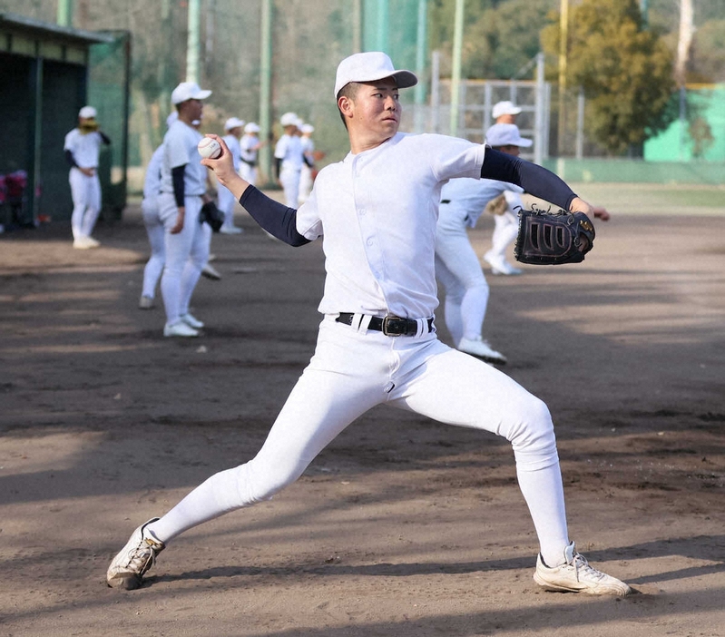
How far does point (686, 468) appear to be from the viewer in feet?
21.8

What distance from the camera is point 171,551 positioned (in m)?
5.09

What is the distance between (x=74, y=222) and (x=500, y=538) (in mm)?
15590

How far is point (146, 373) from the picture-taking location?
9.29 m

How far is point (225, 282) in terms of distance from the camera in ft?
50.9

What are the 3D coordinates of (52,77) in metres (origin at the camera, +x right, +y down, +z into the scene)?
(-6.45, -5.01, 25.47)

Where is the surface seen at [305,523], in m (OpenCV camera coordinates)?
(-0.26, 0.92, 5.51)

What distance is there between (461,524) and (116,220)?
2195 centimetres

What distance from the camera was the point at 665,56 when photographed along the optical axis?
53594 millimetres

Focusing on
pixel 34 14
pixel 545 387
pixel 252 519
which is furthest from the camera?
pixel 34 14

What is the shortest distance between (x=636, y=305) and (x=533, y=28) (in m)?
59.5

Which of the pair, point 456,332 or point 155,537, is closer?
point 155,537

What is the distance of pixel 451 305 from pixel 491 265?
793 centimetres

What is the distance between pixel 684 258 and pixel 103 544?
15.9 m

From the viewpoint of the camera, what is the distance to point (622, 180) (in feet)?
168

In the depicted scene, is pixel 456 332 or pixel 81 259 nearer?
pixel 456 332

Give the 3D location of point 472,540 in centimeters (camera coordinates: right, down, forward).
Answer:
(47, 95, 524)

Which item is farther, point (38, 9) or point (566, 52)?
point (566, 52)

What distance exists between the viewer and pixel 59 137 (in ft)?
83.7

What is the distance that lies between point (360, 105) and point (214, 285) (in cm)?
1094

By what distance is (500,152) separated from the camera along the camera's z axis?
4.45 m

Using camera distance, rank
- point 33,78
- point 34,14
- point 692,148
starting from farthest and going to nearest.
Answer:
point 692,148
point 34,14
point 33,78

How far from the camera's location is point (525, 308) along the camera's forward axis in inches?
530
